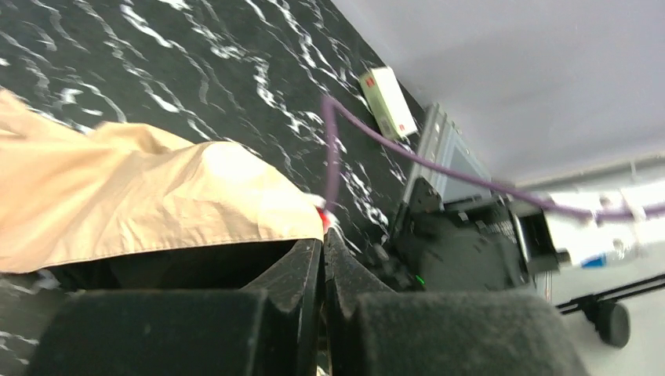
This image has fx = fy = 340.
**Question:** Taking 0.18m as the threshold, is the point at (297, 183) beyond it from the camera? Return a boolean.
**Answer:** True

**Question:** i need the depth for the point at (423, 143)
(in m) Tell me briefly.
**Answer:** Looks like 0.629m.

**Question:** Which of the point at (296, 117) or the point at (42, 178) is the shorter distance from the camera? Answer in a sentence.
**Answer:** It looks like the point at (42, 178) is nearer.

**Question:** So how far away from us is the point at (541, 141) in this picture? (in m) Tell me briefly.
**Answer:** Estimated at 0.673m.

